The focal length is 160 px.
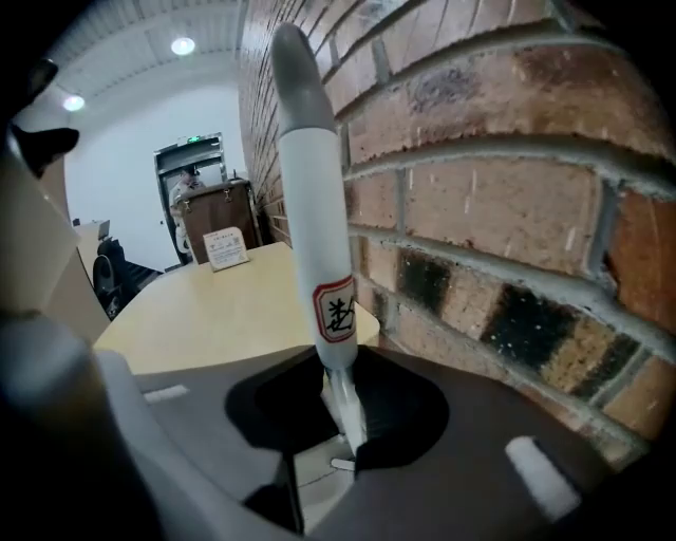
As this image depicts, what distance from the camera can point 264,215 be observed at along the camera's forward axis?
3.599 ft

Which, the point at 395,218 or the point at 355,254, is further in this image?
the point at 355,254

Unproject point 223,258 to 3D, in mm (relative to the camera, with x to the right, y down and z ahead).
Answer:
(-348, -29, 409)

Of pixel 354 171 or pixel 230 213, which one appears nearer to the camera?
pixel 354 171

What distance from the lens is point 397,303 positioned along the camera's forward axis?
14.7 centimetres

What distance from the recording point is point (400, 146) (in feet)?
0.298

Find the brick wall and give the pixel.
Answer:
[496, 210]

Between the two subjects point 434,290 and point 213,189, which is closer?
point 434,290

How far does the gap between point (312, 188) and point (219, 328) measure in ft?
0.812

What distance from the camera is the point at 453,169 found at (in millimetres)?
69

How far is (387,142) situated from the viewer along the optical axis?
0.322ft

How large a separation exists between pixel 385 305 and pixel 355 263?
0.062m

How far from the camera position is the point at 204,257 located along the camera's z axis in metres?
0.717

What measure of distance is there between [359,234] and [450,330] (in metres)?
0.123

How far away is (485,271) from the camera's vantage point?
0.237 ft

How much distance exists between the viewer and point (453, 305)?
0.316ft

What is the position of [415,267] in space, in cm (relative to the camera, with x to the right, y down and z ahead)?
(5.7, 0.0, 11.6)

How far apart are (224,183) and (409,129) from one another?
0.921 meters
